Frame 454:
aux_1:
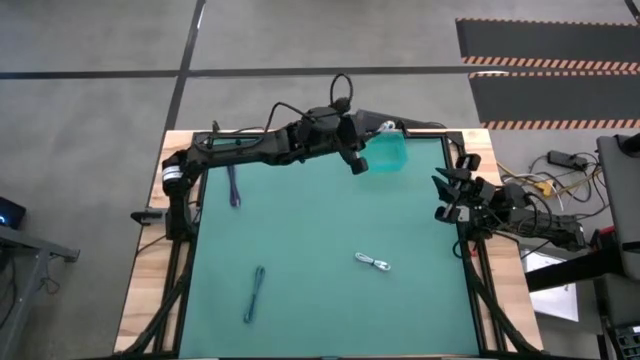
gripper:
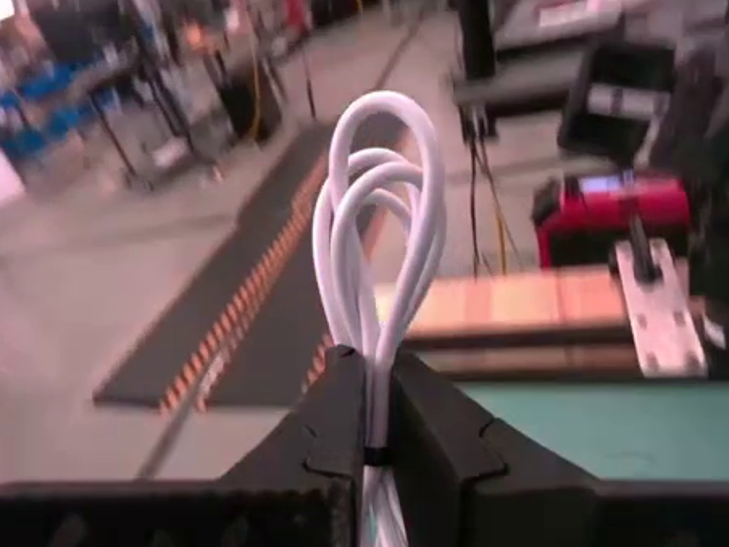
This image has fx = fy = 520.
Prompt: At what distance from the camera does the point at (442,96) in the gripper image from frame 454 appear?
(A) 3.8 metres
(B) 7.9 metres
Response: (A) 3.8 metres

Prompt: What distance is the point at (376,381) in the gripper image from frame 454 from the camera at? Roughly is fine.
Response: 0.1 metres

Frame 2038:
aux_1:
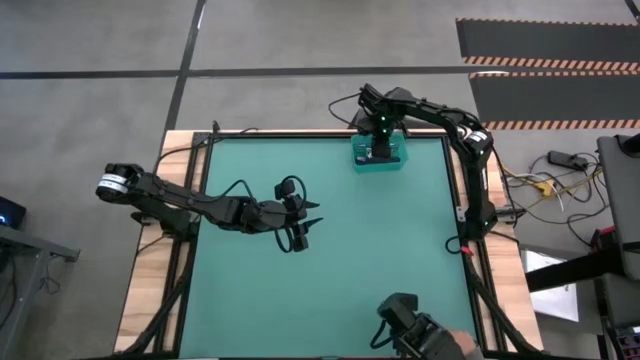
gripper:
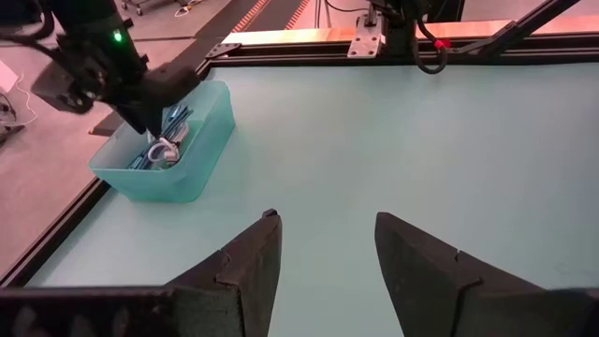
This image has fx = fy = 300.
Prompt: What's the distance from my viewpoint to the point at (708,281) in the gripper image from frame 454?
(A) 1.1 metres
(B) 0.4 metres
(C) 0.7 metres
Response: (B) 0.4 metres

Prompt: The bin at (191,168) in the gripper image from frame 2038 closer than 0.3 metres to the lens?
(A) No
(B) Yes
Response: (A) No

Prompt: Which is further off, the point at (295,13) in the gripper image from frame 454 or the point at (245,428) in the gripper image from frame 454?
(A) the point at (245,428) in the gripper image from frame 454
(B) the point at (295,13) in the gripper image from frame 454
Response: (B) the point at (295,13) in the gripper image from frame 454

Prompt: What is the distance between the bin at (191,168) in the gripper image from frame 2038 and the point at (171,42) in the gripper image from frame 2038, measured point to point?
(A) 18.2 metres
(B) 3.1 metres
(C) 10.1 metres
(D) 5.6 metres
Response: (B) 3.1 metres

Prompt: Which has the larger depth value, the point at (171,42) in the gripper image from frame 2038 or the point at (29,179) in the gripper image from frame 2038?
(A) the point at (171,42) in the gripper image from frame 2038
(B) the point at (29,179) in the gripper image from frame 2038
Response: (A) the point at (171,42) in the gripper image from frame 2038

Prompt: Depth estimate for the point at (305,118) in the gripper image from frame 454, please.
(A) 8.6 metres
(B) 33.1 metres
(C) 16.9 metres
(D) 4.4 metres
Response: (D) 4.4 metres

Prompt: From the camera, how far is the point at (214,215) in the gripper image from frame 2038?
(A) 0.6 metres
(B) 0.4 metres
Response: (B) 0.4 metres

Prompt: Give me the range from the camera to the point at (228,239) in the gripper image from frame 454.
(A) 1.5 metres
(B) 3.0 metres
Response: (B) 3.0 metres

